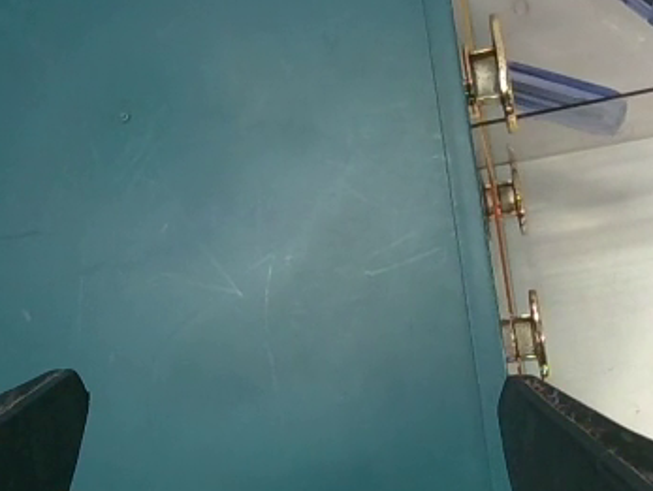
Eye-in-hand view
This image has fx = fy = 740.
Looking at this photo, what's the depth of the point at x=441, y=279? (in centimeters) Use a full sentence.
The point at x=441, y=279 sits 21 centimeters from the camera.

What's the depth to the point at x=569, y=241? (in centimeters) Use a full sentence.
The z-distance from the camera to the point at x=569, y=241 is 43 centimeters.

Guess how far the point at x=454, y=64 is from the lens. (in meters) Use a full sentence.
In this image, the depth of the point at x=454, y=64 is roughly 0.22 meters.

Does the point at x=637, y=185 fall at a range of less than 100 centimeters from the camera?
Yes

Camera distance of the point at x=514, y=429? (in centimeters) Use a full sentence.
The z-distance from the camera to the point at x=514, y=429 is 14 centimeters.

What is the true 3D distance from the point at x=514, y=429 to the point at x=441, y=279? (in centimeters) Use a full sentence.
The Euclidean distance from the point at x=514, y=429 to the point at x=441, y=279 measures 8 centimeters.

